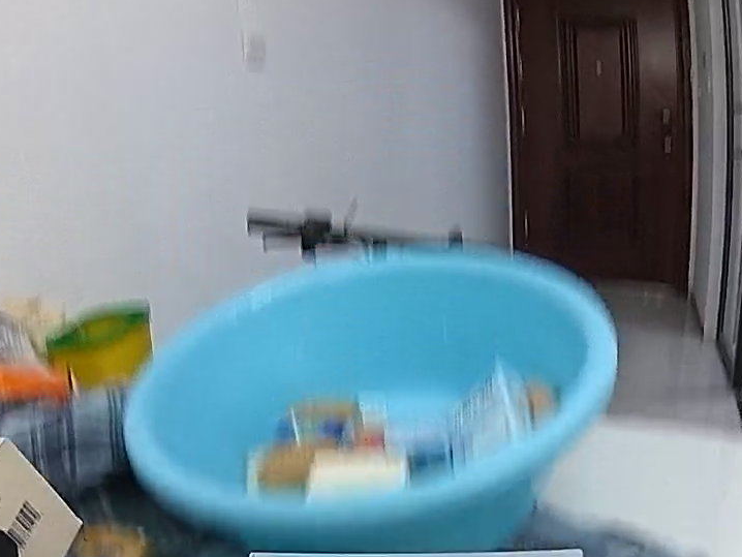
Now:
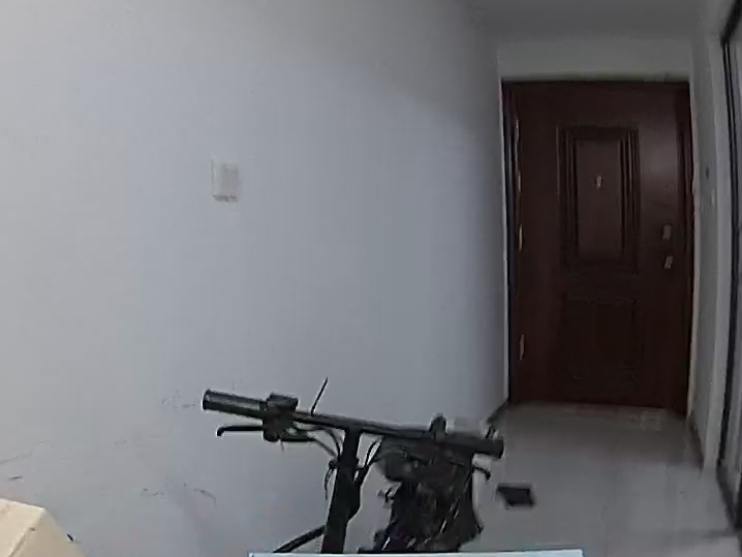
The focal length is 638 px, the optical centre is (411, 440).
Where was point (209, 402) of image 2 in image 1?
[253, 218]
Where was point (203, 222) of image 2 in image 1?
[236, 83]
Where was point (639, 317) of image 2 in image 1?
[639, 197]
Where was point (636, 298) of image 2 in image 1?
[636, 178]
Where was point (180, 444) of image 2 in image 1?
[221, 271]
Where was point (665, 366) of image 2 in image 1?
[665, 244]
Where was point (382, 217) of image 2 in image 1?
[393, 90]
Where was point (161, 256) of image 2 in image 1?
[201, 110]
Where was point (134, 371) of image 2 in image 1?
[180, 208]
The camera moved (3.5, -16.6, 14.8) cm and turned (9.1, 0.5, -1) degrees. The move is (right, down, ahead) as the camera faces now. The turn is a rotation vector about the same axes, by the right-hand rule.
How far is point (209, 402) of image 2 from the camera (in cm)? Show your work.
Match in image 1: (253, 218)
Lens distortion: too large to triangulate
Estimated depth ~ 99.9 cm
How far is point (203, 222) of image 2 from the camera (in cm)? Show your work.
Match in image 1: (236, 83)
Lens distortion: too large to triangulate
Estimated depth ~ 124.0 cm
